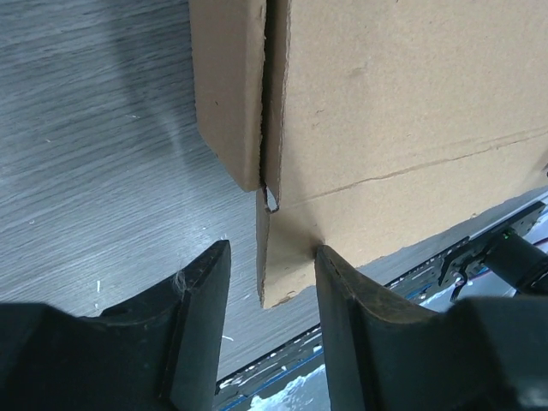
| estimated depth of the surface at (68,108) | 134 millimeters |
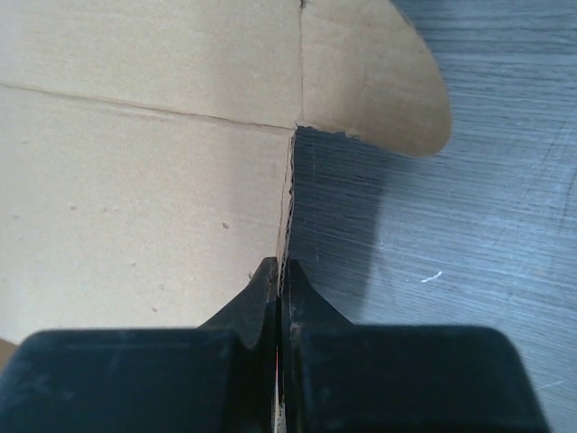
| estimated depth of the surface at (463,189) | 165 millimeters |
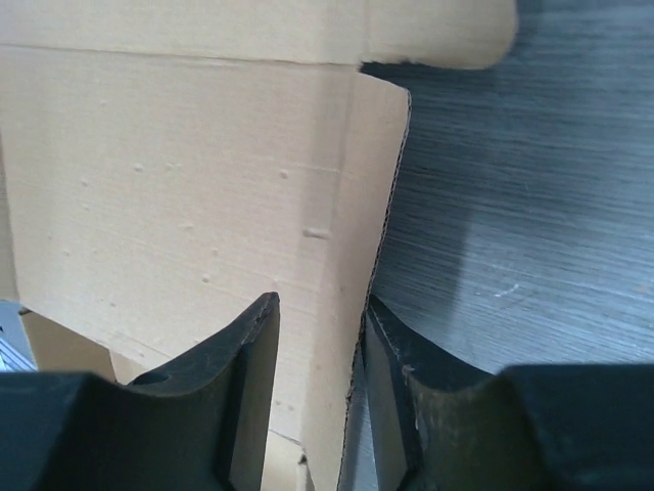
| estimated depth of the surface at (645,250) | 143 millimeters |
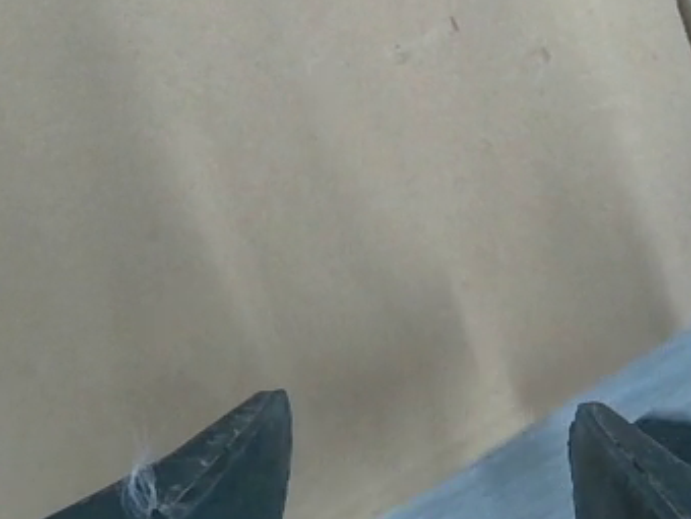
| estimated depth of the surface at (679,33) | 202 millimeters |
